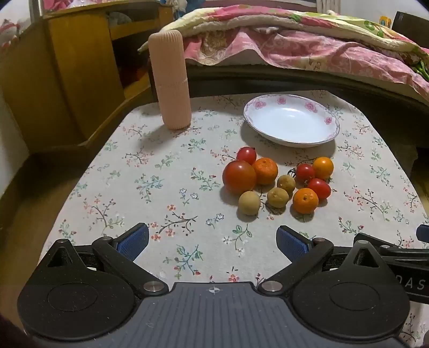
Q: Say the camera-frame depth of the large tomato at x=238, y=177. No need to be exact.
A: 23 cm
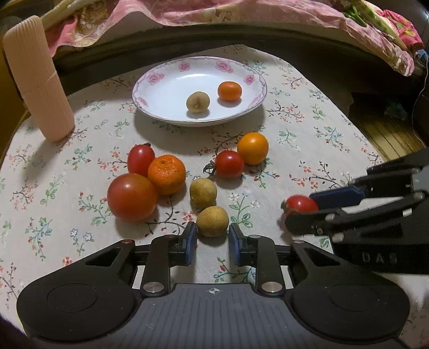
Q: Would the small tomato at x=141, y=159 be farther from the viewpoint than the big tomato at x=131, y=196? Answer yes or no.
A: yes
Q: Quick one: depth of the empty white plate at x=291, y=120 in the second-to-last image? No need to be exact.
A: 36 cm
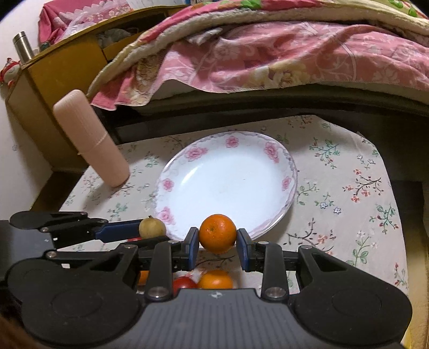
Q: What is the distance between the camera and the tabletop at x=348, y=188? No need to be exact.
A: 21 cm
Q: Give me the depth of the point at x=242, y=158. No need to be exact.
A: 28 cm
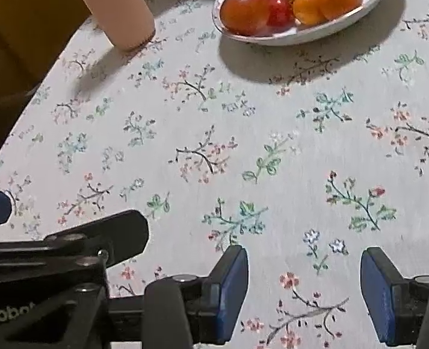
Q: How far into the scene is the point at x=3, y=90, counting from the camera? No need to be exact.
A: 92 cm
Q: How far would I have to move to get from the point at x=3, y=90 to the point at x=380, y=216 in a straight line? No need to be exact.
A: 91 cm
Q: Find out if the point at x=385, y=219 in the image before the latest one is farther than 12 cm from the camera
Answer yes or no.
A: yes
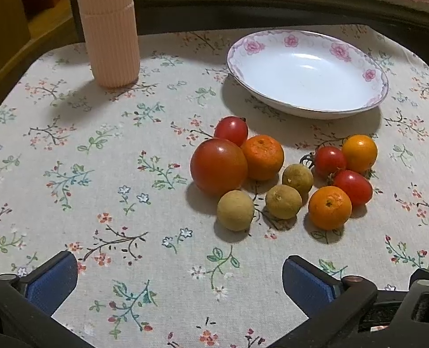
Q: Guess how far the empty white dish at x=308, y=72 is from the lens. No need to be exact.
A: 37 cm
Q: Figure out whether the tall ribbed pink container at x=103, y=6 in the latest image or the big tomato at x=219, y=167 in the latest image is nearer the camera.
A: the big tomato
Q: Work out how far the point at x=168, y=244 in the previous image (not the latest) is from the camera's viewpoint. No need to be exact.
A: 30 cm
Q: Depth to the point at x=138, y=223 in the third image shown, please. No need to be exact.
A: 18 cm
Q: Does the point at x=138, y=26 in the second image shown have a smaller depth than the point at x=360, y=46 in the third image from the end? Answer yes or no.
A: no
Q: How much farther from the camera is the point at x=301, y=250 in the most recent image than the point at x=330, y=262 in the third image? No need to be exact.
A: 15 cm
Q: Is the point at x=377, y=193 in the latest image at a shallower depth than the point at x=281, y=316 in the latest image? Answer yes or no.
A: no
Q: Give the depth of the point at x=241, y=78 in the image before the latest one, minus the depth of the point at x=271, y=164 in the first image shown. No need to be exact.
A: 12 cm
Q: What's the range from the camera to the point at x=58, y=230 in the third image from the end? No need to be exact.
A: 12 cm
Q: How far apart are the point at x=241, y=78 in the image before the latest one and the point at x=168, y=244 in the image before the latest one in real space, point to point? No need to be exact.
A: 16 cm
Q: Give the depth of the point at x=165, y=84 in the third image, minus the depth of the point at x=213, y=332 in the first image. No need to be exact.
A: 25 cm
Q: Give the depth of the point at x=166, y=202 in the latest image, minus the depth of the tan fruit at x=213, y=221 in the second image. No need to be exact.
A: 10 cm
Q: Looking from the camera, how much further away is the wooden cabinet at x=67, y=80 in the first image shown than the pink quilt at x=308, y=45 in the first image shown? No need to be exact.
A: 12 cm
